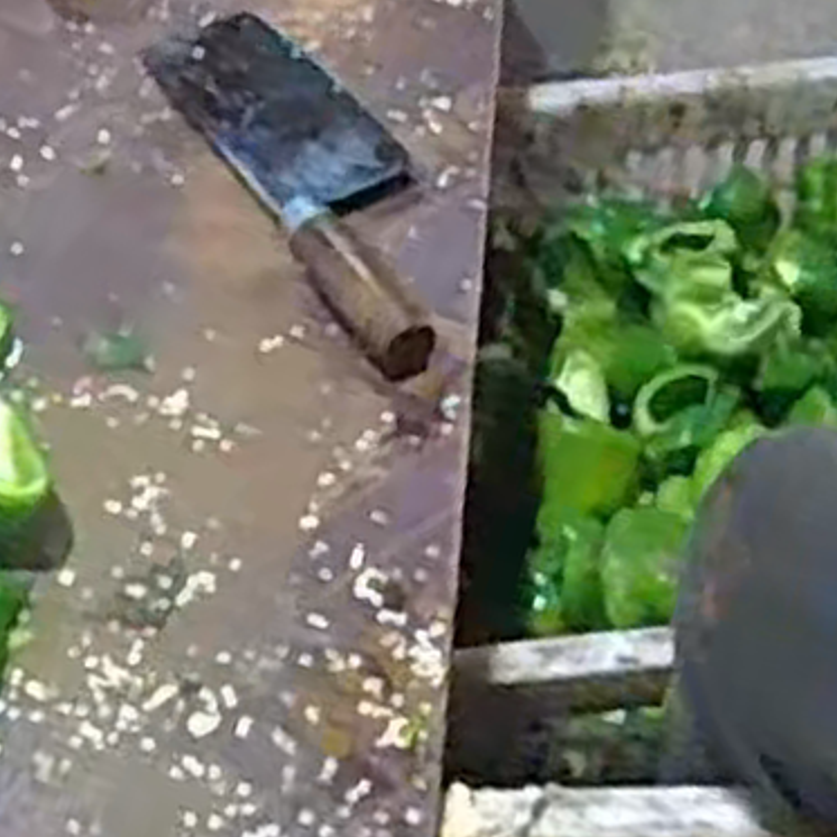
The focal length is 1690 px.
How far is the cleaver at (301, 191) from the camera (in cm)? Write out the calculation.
Endpoints: (175, 37), (428, 368)
Physical size ≈ 18.3 cm
Apparent size = √((428 − 175)² + (368 − 37)²) = 417 px
Depth = focal length × physical size ÷ apparent size = 1690 × 18.3 ÷ 417 = 74.2 cm
